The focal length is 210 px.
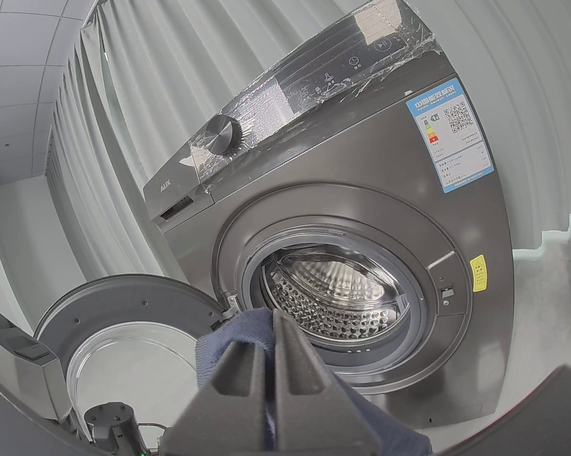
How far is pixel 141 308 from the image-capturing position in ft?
1.07

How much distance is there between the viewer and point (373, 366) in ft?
1.18

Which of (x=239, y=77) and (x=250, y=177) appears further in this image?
(x=239, y=77)

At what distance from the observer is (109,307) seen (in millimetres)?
292

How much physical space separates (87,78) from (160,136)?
41.25 inches

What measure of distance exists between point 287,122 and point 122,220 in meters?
1.57

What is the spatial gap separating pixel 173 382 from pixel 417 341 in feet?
1.39

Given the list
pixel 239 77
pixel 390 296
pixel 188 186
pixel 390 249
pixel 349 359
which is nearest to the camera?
pixel 390 249

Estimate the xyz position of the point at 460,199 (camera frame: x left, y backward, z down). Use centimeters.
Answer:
(-20.2, -20.8, -2.6)

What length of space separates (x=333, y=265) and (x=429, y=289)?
1.275 ft

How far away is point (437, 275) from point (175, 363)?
1.453 ft

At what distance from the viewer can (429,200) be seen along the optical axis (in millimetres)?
224

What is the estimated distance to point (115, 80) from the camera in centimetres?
94.7

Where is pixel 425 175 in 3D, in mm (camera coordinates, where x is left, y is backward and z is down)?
(-159, -215, -54)

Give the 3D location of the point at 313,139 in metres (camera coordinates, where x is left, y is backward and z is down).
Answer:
(-0.036, -0.244, -0.106)

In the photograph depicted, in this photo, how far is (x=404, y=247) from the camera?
26.6 cm

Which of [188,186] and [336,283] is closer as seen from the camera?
[188,186]

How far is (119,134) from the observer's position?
3.456 feet

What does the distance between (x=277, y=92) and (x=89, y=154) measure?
1.88m

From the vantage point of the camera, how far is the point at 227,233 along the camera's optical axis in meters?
0.37

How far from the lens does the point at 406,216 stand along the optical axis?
0.803 ft

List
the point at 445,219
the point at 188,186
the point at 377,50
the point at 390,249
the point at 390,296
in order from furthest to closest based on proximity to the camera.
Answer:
the point at 390,296 → the point at 188,186 → the point at 390,249 → the point at 445,219 → the point at 377,50

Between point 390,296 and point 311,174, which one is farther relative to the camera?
point 390,296
